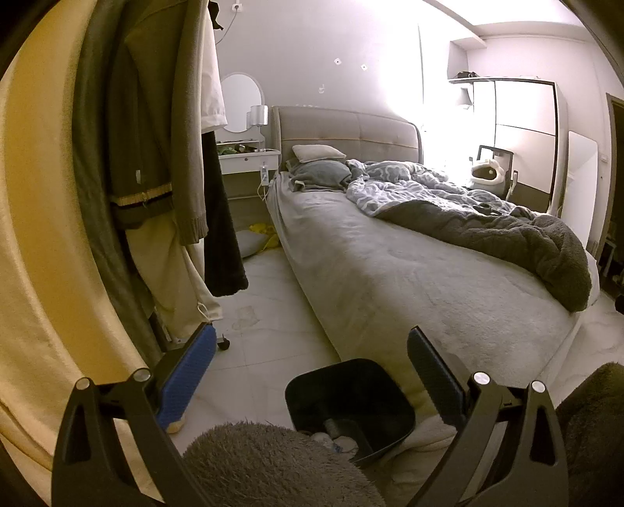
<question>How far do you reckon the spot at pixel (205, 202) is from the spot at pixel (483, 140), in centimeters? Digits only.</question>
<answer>280.3</answer>
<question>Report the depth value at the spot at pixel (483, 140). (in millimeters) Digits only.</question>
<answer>1900</answer>
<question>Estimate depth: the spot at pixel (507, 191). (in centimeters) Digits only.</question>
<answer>167.4</answer>
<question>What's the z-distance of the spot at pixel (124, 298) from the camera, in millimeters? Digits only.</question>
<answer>445</answer>
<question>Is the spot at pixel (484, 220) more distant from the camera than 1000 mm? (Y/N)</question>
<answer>N</answer>
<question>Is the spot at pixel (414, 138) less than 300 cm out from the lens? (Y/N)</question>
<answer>Y</answer>
